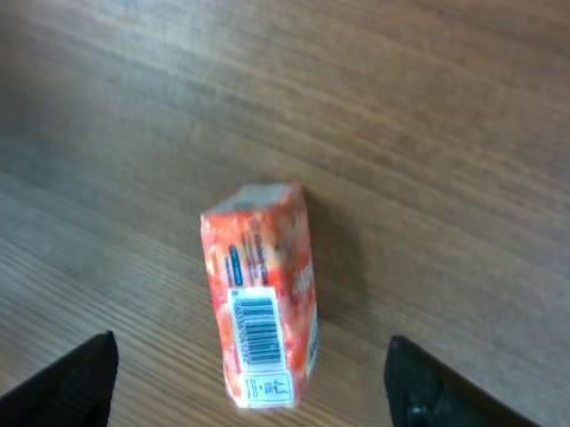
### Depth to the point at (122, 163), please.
Somewhere near 181 millimetres.

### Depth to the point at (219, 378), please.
Somewhere near 201 millimetres.

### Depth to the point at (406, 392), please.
Somewhere near 84 millimetres.

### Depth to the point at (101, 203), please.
Somewhere near 189 millimetres.

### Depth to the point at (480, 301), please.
Somewhere near 167 millimetres.

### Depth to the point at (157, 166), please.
Somewhere near 178 millimetres.

